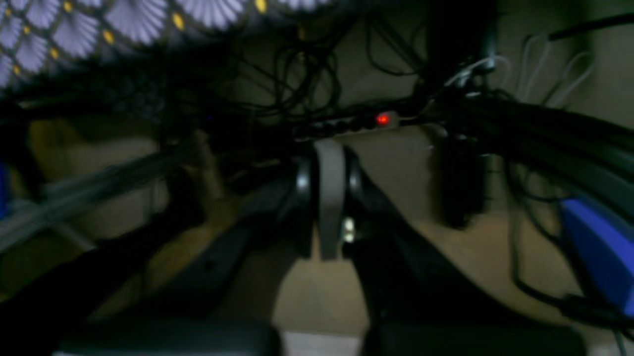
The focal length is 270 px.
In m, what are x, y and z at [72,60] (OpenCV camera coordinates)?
(-0.128, -0.062, 0.136)

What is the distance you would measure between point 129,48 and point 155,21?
0.069 feet

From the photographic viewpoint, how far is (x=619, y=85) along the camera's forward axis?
0.41 metres

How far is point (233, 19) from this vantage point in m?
0.11

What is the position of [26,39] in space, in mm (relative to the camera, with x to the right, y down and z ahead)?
(-153, -73, 136)

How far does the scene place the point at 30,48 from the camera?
13.8 centimetres

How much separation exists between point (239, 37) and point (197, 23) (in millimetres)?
18

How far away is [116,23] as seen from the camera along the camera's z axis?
0.401 feet

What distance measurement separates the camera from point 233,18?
113 mm

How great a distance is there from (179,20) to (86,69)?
0.07 meters

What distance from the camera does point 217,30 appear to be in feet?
0.38

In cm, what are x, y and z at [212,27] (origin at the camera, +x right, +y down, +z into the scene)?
(-4.8, -6.6, 11.6)

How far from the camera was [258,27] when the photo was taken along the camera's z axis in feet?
0.38

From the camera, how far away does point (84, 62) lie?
0.14 meters

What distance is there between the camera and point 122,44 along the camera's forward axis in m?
0.13
